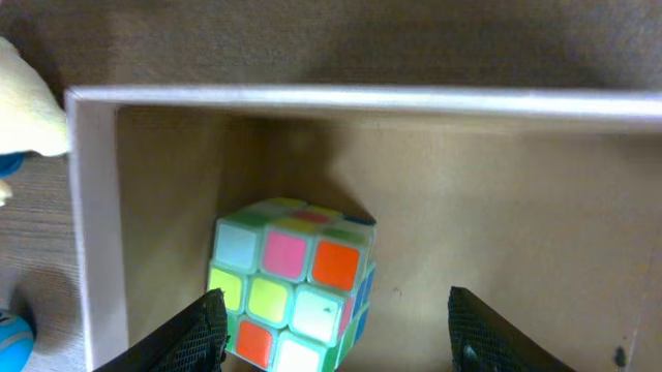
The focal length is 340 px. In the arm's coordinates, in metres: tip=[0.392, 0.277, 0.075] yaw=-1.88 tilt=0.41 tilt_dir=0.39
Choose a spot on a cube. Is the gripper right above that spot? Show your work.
Cube: at (300, 295)
Spot straight below the gripper: (347, 274)
Offset right in the image ≈ -0.016 m
Offset up in the image ≈ -0.008 m
Image right, in the arm's axes = (cos(yaw), sin(yaw)) = (cos(-1.88), sin(-1.88)) = (-0.304, -0.953)
Image up, in the arm's axes = (-sin(yaw), cos(yaw)) = (0.953, -0.304)
Move = offset right · image right + offset up · image up = -0.016 · (-0.304, -0.953) + (-0.008) · (0.953, -0.304) = (-0.003, 0.018) m
New position = tip + move = (0.392, 0.277) + (-0.003, 0.018) = (0.389, 0.295) m
Distance to move = √((-0.003)² + 0.018²) = 0.018 m
Lined up (within 0.02 m)? 0.018 < 0.02, so yes
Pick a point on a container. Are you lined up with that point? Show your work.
Container: at (311, 98)
Spot straight below the gripper: (347, 274)
Offset right in the image ≈ 0.002 m
Offset up in the image ≈ 0.055 m
Image right, in the arm's axes = (cos(yaw), sin(yaw)) = (cos(-1.88), sin(-1.88)) = (-0.304, -0.953)
Image up, in the arm's axes = (-sin(yaw), cos(yaw)) = (0.953, -0.304)
Move = offset right · image right + offset up · image up = 0.002 · (-0.304, -0.953) + 0.055 · (0.953, -0.304) = (0.052, -0.019) m
New position = tip + move = (0.392, 0.277) + (0.052, -0.019) = (0.444, 0.258) m
Distance to move = √(0.052² + (-0.019)²) = 0.055 m
Lined up (within 0.02 m)? 0.055 ≥ 0.02, so no
